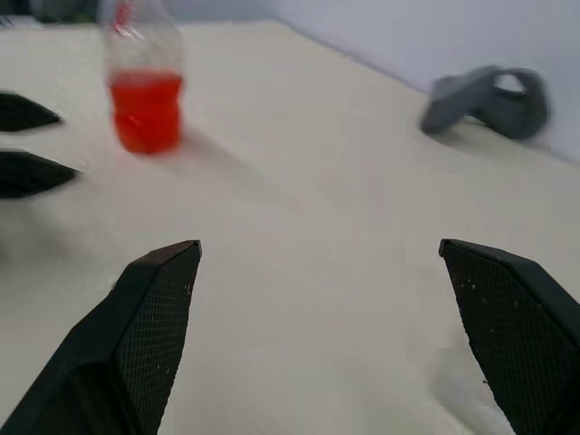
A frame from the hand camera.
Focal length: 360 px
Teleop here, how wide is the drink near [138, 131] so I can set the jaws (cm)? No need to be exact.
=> 5cm
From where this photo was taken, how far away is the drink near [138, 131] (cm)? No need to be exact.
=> 31cm
